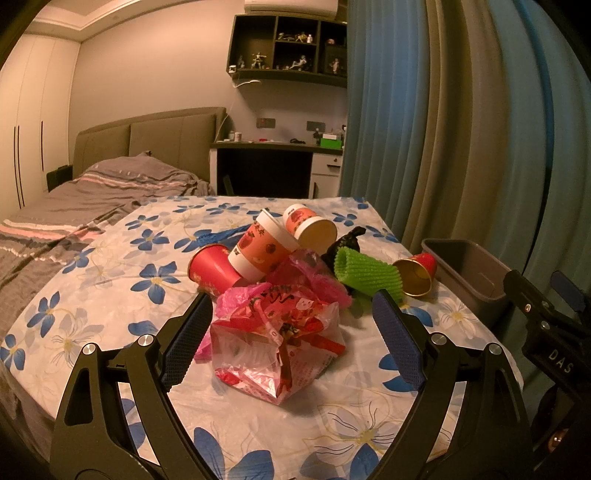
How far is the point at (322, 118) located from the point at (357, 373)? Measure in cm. 212.2 cm
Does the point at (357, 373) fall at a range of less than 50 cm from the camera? yes
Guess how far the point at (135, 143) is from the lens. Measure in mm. 1578 mm
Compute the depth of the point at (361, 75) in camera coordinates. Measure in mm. 1074 mm
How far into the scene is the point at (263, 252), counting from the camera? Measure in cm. 27.5 cm
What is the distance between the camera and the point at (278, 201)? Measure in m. 0.760 m
